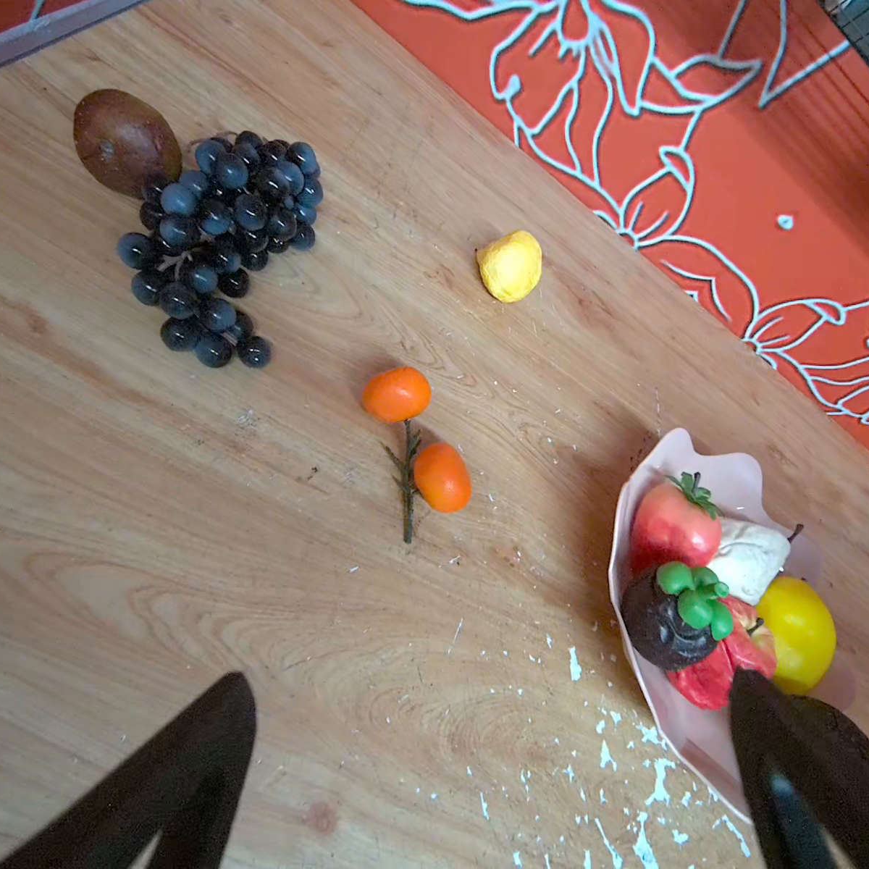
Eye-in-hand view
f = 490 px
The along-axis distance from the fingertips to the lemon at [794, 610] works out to 0.21 m.
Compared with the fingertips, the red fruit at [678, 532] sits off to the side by 0.13 m right.
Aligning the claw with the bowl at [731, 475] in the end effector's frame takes 0.22 m right and 0.15 m down.
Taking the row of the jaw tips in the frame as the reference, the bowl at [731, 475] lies above it.
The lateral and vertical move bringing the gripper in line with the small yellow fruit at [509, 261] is 0.02 m right and 0.01 m up.
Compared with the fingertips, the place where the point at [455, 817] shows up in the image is lower.
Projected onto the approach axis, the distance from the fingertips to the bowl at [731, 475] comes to 0.30 m.
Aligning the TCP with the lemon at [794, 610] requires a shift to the right.
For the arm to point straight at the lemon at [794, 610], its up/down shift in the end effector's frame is 0.20 m down.
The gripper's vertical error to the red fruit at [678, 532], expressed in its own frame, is 0.13 m down.
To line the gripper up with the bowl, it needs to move 0.22 m right.
